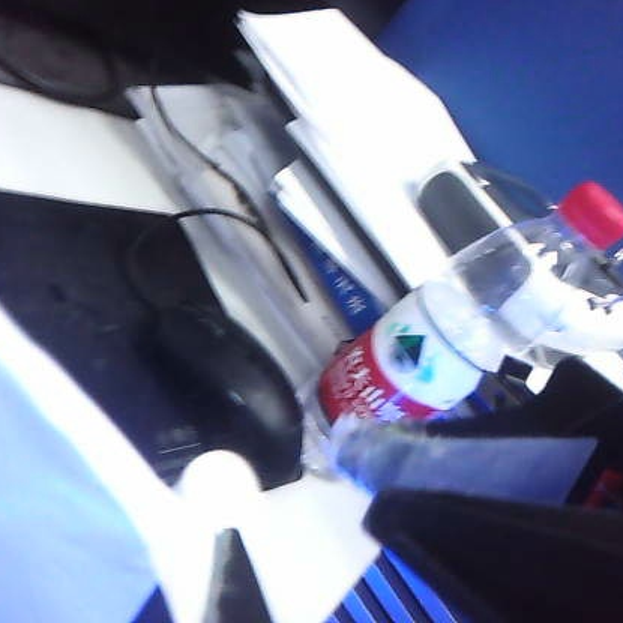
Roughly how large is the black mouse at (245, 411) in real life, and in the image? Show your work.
Actual size ≈ 11.9 cm
Endpoints: (176, 307), (291, 480)
Size in pixels = √((291 - 176)² + (480 - 307)²) = 208 px
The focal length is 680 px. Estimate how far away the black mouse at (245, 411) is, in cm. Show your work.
Depth = focal length × actual size / size in pixels = 680 × 11.9 / 208 = 38.9 cm
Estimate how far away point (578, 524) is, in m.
0.141
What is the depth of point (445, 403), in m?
0.380
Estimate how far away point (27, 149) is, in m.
0.439
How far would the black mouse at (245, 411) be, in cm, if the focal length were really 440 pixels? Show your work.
Depth = focal length × actual size / size in pixels = 440 × 11.9 / 208 = 25.2 cm
